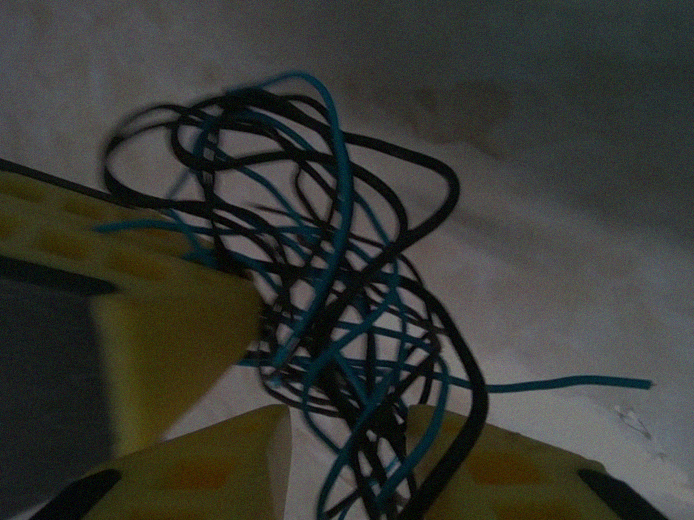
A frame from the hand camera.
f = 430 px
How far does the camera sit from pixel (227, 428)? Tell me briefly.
Somewhere near 7.9cm.
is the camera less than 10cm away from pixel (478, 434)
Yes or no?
yes
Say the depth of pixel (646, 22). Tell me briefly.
Its depth is about 13.1cm.
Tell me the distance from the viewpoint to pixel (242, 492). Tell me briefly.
It's about 5.9cm away.
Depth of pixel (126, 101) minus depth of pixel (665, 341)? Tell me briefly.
Around 14.4cm deeper.
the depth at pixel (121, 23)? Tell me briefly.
Around 27.4cm.
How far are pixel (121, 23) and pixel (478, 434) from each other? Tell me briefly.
About 32.2cm, straight-line.
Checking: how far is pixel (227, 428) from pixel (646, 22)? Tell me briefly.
Estimated: 16.5cm.
